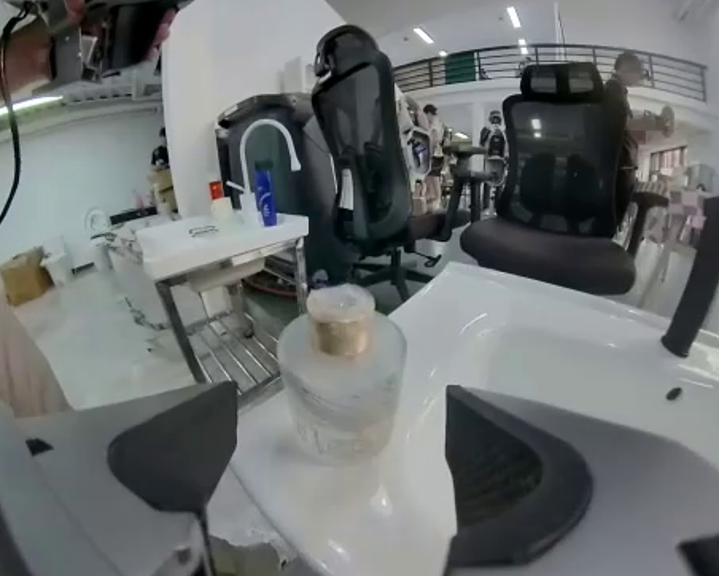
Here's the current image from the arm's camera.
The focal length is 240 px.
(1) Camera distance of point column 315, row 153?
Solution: Roughly 111.0 centimetres from the viewpoint.
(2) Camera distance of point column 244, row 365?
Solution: Roughly 97.7 centimetres from the viewpoint.
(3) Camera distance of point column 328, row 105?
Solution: Roughly 82.6 centimetres from the viewpoint.
